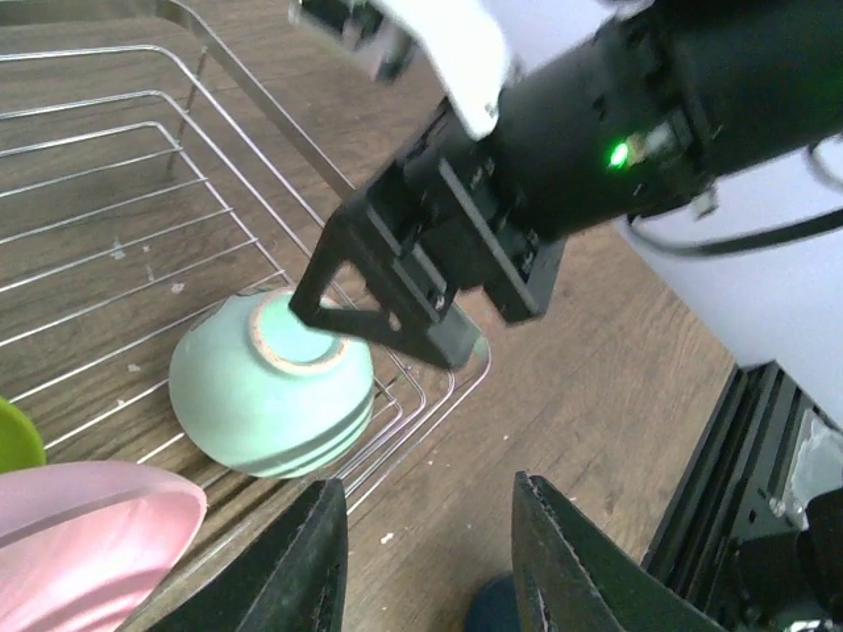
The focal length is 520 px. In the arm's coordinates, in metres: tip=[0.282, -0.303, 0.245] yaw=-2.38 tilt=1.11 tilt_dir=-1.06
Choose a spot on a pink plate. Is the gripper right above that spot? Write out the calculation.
Pink plate: pixel (95, 532)
Going straight down, the gripper lands at: (231, 621)
Offset right in the image ≈ -0.066 m
Offset up in the image ≈ 0.018 m
Image right, in the arm's axes = (cos(yaw), sin(yaw)) = (cos(-2.38), sin(-2.38)) = (-0.724, -0.690)
Image up, in the arm's axes = (-sin(yaw), cos(yaw)) = (0.690, -0.724)
Move = offset right · image right + offset up · image up = -0.066 · (-0.724, -0.690) + 0.018 · (0.690, -0.724) = (0.060, 0.033) m
Goal = tip + move = (0.282, -0.303) + (0.060, 0.033) = (0.342, -0.270) m
Length of the move = √(0.060² + 0.033²) = 0.068 m
Lined up (within 0.02 m)? 0.068 ≥ 0.02, so no
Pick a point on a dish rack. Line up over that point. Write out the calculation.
Dish rack: pixel (148, 207)
Going straight down, the gripper lands at: (231, 621)
Offset right in the image ≈ -0.112 m
Offset up in the image ≈ 0.252 m
Image right, in the arm's axes = (cos(yaw), sin(yaw)) = (cos(-2.38), sin(-2.38)) = (-0.724, -0.690)
Image up, in the arm's axes = (-sin(yaw), cos(yaw)) = (0.690, -0.724)
Move = offset right · image right + offset up · image up = -0.112 · (-0.724, -0.690) + 0.252 · (0.690, -0.724) = (0.255, -0.105) m
Goal = tip + move = (0.282, -0.303) + (0.255, -0.105) = (0.537, -0.408) m
Length of the move = √(0.255² + (-0.105)²) = 0.276 m
Lined up before the move (within 0.02 m)? 0.276 ≥ 0.02, so no
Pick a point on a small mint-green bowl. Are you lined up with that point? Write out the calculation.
Small mint-green bowl: pixel (270, 394)
Going straight down, the gripper lands at: (231, 621)
Offset right in the image ≈ -0.013 m, ignoring height (the point only appears right of the landing spot because of the viewpoint)
Offset up in the image ≈ 0.091 m
Image right, in the arm's axes = (cos(yaw), sin(yaw)) = (cos(-2.38), sin(-2.38)) = (-0.724, -0.690)
Image up, in the arm's axes = (-sin(yaw), cos(yaw)) = (0.690, -0.724)
Move = offset right · image right + offset up · image up = -0.013 · (-0.724, -0.690) + 0.091 · (0.690, -0.724) = (0.072, -0.057) m
Goal = tip + move = (0.282, -0.303) + (0.072, -0.057) = (0.354, -0.360) m
Length of the move = √(0.072² + (-0.057)²) = 0.092 m
Lined up (within 0.02 m)? 0.092 ≥ 0.02, so no
